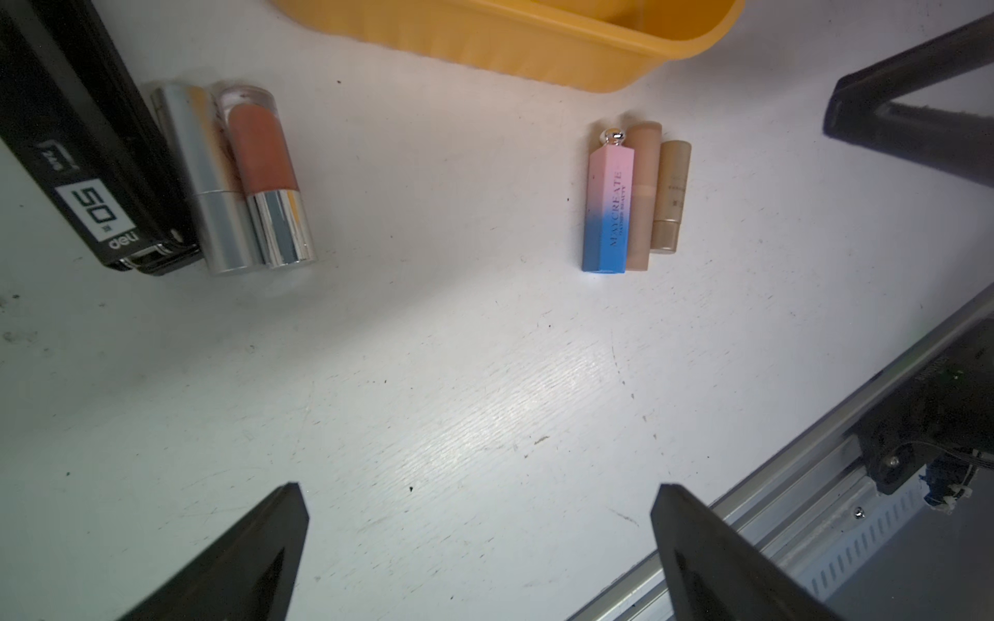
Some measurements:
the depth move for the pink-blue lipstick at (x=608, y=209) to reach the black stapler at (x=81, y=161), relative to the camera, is closer
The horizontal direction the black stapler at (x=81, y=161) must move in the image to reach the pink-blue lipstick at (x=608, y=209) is right.
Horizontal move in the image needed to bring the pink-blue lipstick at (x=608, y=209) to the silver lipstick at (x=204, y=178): left.
